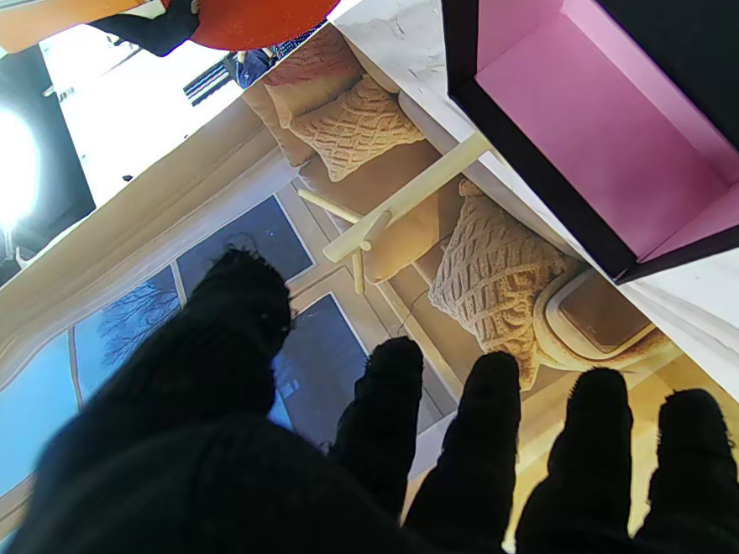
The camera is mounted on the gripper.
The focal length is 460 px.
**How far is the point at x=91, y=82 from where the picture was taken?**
413 cm or so.

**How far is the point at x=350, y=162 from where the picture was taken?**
81 cm or so.

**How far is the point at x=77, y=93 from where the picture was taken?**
413 cm or so.

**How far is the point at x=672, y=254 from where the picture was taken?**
16 cm or so.

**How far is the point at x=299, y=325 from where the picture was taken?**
67 cm or so.

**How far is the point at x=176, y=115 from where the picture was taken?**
430 cm or so.

